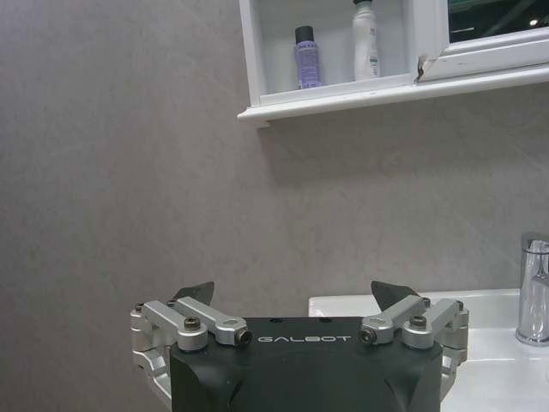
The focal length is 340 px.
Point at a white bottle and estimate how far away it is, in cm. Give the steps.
Position in the image: (364, 30)
Edges: (354, 40), (375, 39)
Size in the image = sqrt((375 - 354)**2 + (40 - 39)**2) = 21 px
Actual size ~ 3.5 cm
Distance = focal length * actual size / size in the image = 340 * 3.5 / 21 = 56.7 cm
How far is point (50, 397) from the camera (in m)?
0.855
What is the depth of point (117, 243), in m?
0.751
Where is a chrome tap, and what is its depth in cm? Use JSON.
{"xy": [533, 330], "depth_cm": 57.5}
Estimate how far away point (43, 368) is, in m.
0.842
